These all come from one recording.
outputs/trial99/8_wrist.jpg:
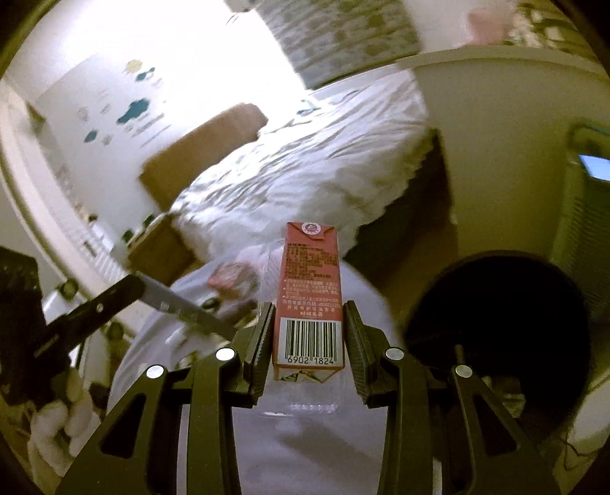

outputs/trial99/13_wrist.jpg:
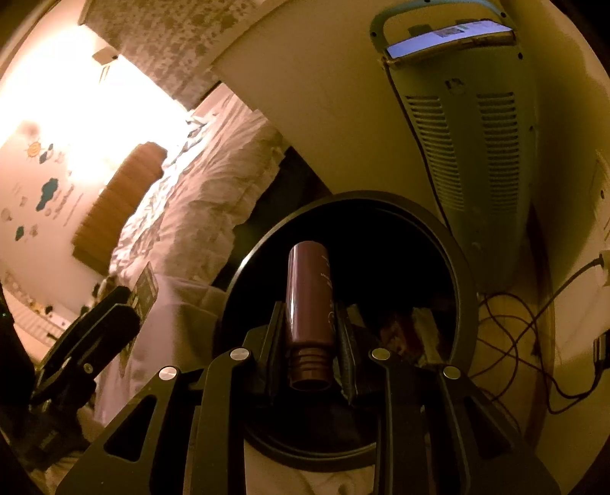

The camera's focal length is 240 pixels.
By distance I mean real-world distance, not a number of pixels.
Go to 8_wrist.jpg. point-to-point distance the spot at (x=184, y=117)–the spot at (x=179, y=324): 258.9 cm
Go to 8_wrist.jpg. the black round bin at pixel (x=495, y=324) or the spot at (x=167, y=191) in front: the black round bin at pixel (x=495, y=324)
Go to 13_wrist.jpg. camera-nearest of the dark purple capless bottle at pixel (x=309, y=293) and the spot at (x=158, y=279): the dark purple capless bottle at pixel (x=309, y=293)
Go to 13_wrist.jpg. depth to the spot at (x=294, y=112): 44.9 cm
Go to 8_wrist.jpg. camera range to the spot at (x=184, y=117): 204.1 cm
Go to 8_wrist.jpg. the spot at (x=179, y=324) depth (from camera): 39.3 cm
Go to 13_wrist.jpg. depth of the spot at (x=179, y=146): 209.2 cm
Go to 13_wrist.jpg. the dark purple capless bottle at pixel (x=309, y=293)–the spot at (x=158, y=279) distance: 31.7 cm
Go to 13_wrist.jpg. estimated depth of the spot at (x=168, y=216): 72.7 cm
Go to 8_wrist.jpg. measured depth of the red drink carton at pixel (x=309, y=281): 12.1 cm
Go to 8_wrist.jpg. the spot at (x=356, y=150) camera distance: 79.2 cm
